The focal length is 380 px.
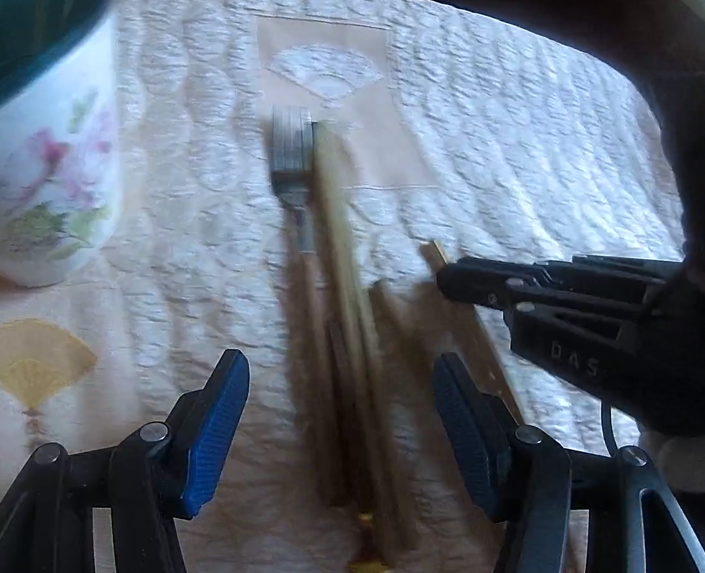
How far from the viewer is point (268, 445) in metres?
0.145

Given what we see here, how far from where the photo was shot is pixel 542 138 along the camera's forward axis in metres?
0.288

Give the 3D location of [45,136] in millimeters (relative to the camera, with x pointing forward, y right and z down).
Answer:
(80, -92, -44)

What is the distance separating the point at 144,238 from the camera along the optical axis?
168 millimetres

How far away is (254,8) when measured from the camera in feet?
0.654

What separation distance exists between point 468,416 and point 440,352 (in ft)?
0.315

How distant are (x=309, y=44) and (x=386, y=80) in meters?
0.061

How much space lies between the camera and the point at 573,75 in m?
0.309

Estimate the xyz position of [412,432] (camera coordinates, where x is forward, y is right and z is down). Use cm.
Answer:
(16.4, 2.7, 6.6)

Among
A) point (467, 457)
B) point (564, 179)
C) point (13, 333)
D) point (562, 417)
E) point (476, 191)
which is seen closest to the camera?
point (467, 457)

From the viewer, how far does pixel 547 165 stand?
10.93 inches

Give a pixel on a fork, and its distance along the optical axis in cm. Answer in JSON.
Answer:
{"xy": [297, 186], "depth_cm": 20.1}

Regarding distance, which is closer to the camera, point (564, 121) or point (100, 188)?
point (100, 188)

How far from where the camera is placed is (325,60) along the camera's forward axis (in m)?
0.226

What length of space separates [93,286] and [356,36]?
0.754 ft

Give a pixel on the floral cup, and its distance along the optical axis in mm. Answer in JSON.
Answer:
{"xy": [28, 161], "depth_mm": 80}

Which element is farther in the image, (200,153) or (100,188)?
(200,153)

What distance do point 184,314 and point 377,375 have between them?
91 mm

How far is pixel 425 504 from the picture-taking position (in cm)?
15.1

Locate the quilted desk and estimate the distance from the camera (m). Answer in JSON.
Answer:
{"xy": [532, 112], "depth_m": 0.290}
